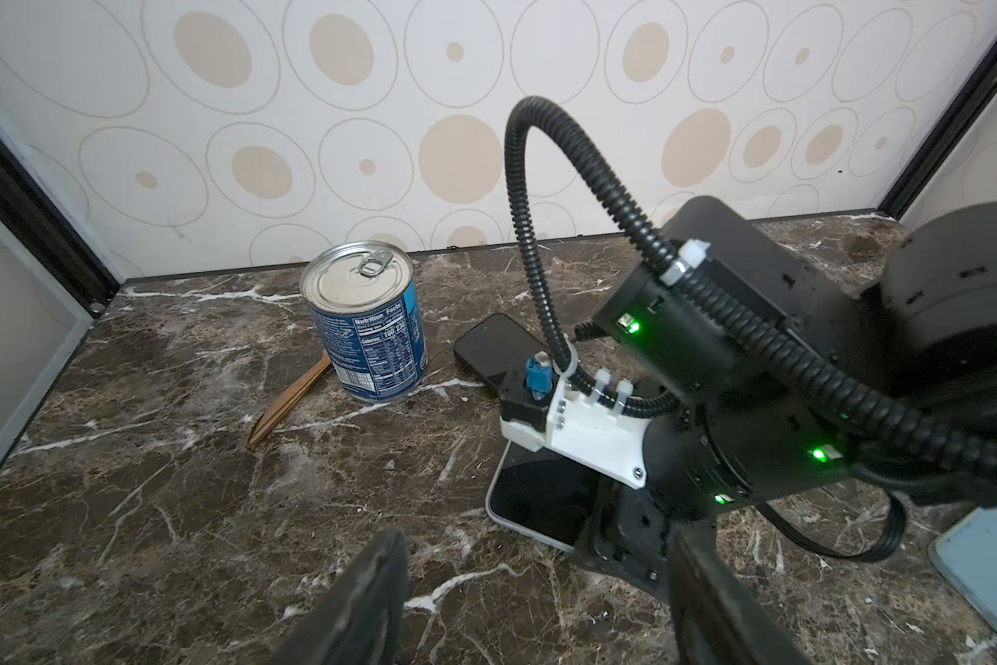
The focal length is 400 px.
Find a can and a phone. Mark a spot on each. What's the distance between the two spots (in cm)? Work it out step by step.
Can: at (359, 292), depth ≈ 31.6 cm
Phone: at (538, 499), depth ≈ 31.8 cm
Offset in the image plane ≈ 20.7 cm
Depth offset = 31.8 - 31.6 = 0.2 cm
Straight-line distance = √(offset in the image plane² + depth offset²) = √(20.7² + 0.2²) = 20.7 cm
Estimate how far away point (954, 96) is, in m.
0.616
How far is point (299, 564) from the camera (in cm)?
28.5
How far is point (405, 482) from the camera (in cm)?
32.7
